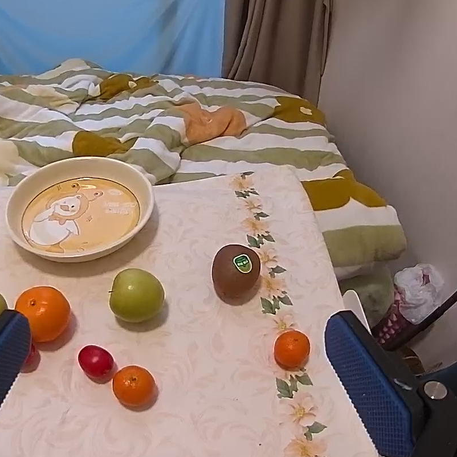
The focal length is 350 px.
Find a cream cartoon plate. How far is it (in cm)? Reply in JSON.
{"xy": [16, 219], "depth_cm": 43.6}
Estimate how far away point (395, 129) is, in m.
0.880
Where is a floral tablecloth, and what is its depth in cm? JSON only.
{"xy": [204, 424], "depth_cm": 27.2}
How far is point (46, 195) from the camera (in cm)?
49.1
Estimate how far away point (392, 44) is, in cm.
82.8
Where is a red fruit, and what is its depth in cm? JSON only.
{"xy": [95, 362], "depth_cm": 29.3}
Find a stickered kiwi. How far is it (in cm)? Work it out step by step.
Position in the image: (235, 271)
Edge pixels: (211, 274), (260, 274)
Size in pixels = 260 − 211 = 49 px
Real size ≈ 5.3 cm
Distance from the camera = focal length × real size ÷ size in pixels = 350 × 5.3 ÷ 49 = 37.9 cm
